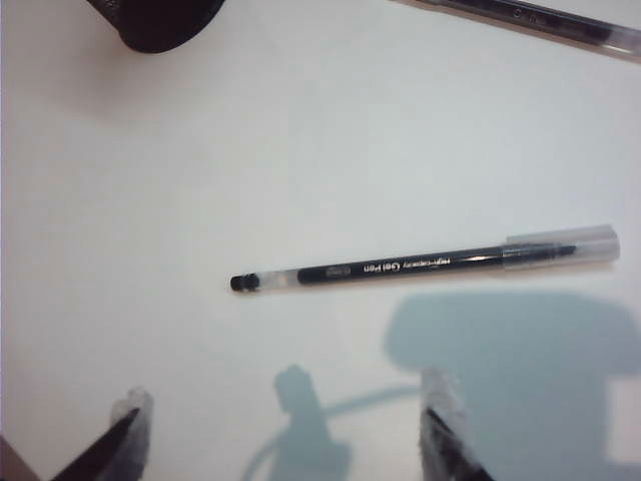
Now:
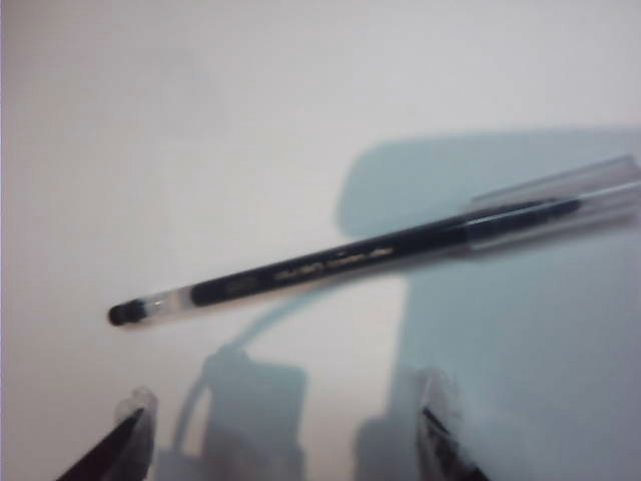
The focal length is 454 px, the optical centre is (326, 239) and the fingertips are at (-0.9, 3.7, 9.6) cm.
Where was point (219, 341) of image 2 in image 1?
[311, 312]
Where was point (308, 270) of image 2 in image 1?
[389, 267]
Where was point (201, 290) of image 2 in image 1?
[306, 272]
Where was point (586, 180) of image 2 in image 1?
[581, 235]
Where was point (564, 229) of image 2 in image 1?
[565, 264]
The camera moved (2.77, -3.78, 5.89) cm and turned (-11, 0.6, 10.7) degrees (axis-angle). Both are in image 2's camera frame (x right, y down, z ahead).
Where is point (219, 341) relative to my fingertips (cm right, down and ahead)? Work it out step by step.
Same point in image 1: (311, 312)
Lens distortion: small
Without the rotation = (311, 312) rotated by (11, -0.6, -10.7) degrees = (312, 227)
Disparity in y = 227 - 341 = -114 px
Pixels from centre = 227 - 239 = -12 px
Depth = (focal length × move down - pixels from centre × move ahead) / disparity = (454 × (-3.78) - (-12) × 5.89) / (-114) = (-1716.12 - (-70.68)) / (-114) = -1645.44 / (-114) = 14.4 cm
Right of the camera = (x - centre x) × depth / focal length = (219 - 326) × 14.4 / 454 = -3.4 cm
Down from the camera = (y - centre y) × depth / focal length = (341 - 239) × 14.4 / 454 = 3.2 cm
Offset = (right, down, depth) - fingertips = (-3.4, 3.2, 14.4) - (-0.9, 3.7, 9.6) = (-2.5, -0.5, 4.8) cm
Between the fingers? no
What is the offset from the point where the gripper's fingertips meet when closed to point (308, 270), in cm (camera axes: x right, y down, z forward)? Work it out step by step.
Same point in image 1: (389, 267)
Lens distortion: small
Without the rotation = (389, 267) rotated by (11, -0.6, -10.7) degrees = (381, 168)
Disparity in y = 168 - 270 = -102 px
Pixels from centre = 168 - 239 = -71 px
Depth = (focal length × move down - pixels from centre × move ahead) / disparity = (454 × (-3.78) - (-71) × 5.89) / (-102) = (-1716.12 - (-418.19)) / (-102) = -1297.93 / (-102) = 12.7 cm
Right of the camera = (x - centre x) × depth / focal length = (308 - 326) × 12.7 / 454 = -0.5 cm
Down from the camera = (y - centre y) × depth / focal length = (270 - 239) × 12.7 / 454 = 0.9 cm
Offset = (right, down, depth) - fingertips = (-0.5, 0.9, 12.7) - (-0.9, 3.7, 9.6) = (0.4, -2.8, 3.1) cm
Between the fingers? no
